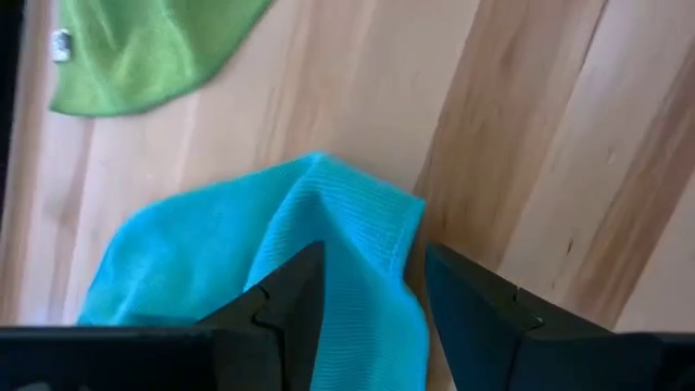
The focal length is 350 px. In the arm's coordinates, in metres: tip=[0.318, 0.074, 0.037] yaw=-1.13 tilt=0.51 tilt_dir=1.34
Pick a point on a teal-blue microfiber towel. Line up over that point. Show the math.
Teal-blue microfiber towel: pixel (199, 246)
Spot straight below the gripper: (406, 244)
Gap right in the image ≈ -0.117 m
Gap up in the image ≈ -0.010 m
Image right, in the arm's axes = (cos(yaw), sin(yaw)) = (cos(-1.13), sin(-1.13)) = (0.427, -0.904)
Image up, in the arm's axes = (-sin(yaw), cos(yaw)) = (0.904, 0.427)
Move = gap right * image right + gap up * image up = -0.117 * (0.427, -0.904) + (-0.010) * (0.904, 0.427) = (-0.059, 0.101) m
Goal = tip + move = (0.318, 0.074) + (-0.059, 0.101) = (0.259, 0.175) m
Length of the move = sqrt((-0.059)^2 + 0.101^2) = 0.117 m
Lined up before moving (within 0.02 m)? 0.117 >= 0.02, so no
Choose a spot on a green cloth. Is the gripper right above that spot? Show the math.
Green cloth: pixel (153, 45)
Spot straight below the gripper: (406, 244)
Gap right in the image ≈ -0.155 m
Gap up in the image ≈ 0.106 m
Image right, in the arm's axes = (cos(yaw), sin(yaw)) = (cos(-1.13), sin(-1.13)) = (0.427, -0.904)
Image up, in the arm's axes = (-sin(yaw), cos(yaw)) = (0.904, 0.427)
Move = gap right * image right + gap up * image up = -0.155 * (0.427, -0.904) + 0.106 * (0.904, 0.427) = (0.030, 0.185) m
Goal = tip + move = (0.318, 0.074) + (0.030, 0.185) = (0.348, 0.259) m
Length of the move = sqrt(0.030^2 + 0.185^2) = 0.187 m
Lined up (within 0.02 m)? 0.187 >= 0.02, so no
